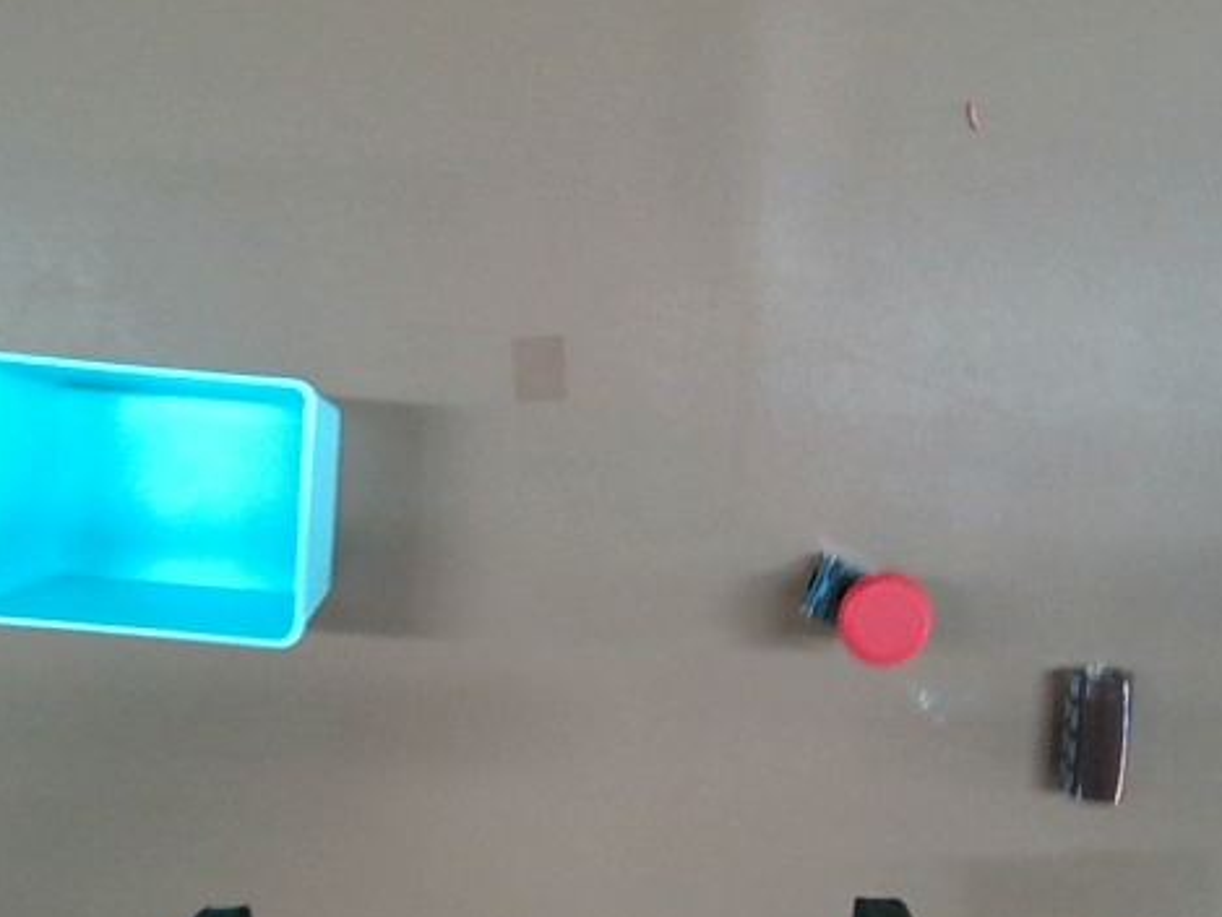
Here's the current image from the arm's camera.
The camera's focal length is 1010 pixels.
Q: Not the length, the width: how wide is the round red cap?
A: Just about 0.039 m.
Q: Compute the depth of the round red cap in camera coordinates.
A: It's 0.410 m away.
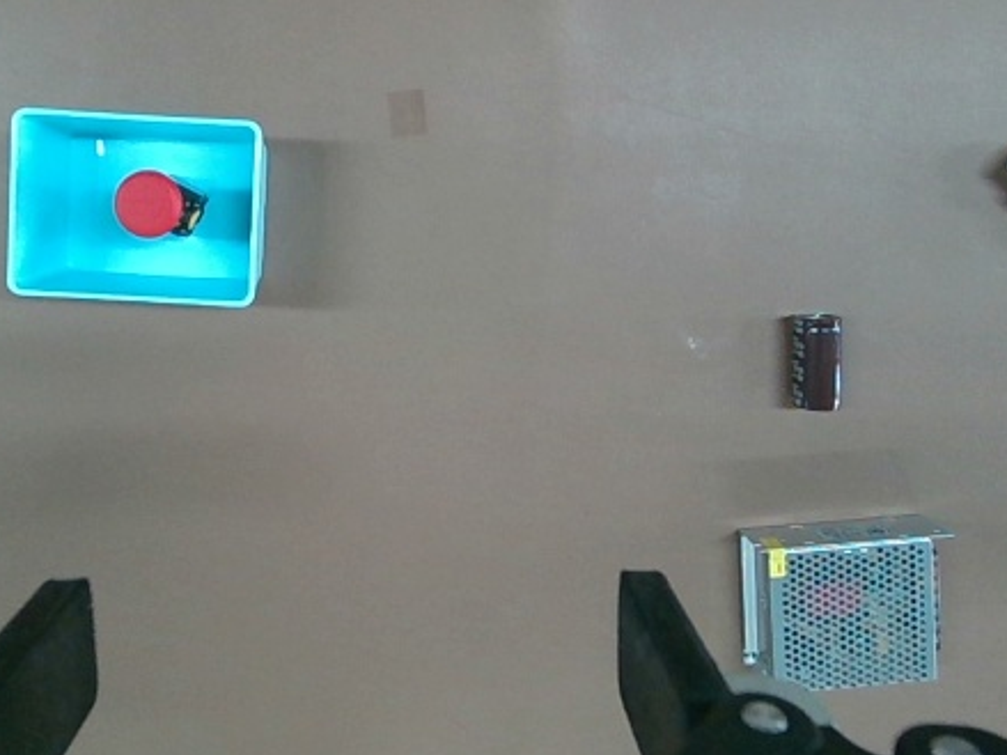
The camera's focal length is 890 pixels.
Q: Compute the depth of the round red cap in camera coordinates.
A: It's 0.505 m away.
